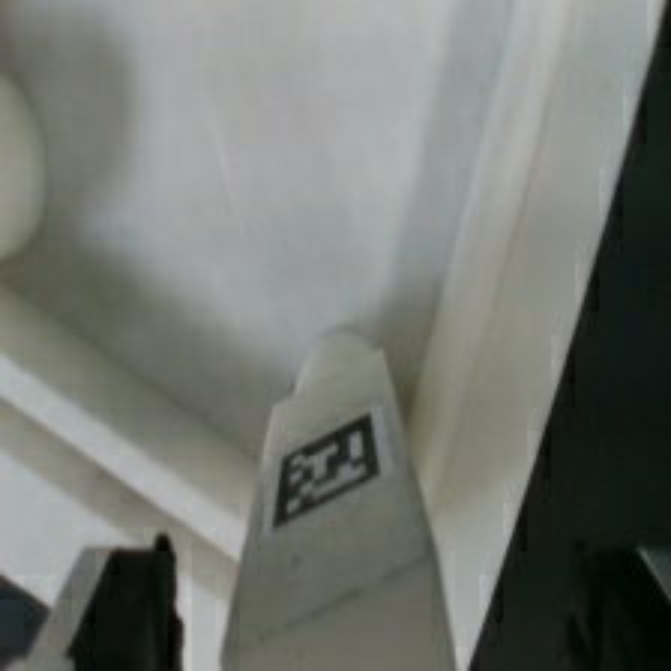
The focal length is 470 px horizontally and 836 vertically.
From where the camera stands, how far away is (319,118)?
144mm

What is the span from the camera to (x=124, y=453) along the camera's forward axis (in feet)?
0.428

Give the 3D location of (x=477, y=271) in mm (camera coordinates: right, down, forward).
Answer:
(36, -9, 123)

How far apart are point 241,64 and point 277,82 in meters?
0.011

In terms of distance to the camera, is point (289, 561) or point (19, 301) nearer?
point (289, 561)

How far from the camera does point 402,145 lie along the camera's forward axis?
0.476 feet

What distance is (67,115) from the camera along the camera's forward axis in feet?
0.470

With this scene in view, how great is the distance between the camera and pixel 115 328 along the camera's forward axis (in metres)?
0.151

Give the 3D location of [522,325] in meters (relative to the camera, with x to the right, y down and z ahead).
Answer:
(0.048, -0.001, 0.125)

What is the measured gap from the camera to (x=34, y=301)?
15.0cm

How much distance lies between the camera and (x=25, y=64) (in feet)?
0.463

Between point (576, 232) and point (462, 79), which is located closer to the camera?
point (576, 232)

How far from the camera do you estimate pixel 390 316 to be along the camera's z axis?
15.2cm

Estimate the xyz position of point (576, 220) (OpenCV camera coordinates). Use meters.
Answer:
(0.061, -0.016, 0.122)

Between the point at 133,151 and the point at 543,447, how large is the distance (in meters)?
0.142

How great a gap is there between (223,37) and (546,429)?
124 mm

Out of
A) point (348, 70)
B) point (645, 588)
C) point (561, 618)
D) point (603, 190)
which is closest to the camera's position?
point (645, 588)

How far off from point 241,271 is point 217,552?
49 mm

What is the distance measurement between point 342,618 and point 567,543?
12.7 centimetres

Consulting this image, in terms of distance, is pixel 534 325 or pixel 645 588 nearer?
pixel 645 588

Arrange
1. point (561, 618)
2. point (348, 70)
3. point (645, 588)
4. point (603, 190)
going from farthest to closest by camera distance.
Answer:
point (561, 618)
point (348, 70)
point (603, 190)
point (645, 588)

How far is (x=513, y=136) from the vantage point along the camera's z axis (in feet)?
0.389

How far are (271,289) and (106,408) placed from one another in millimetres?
51
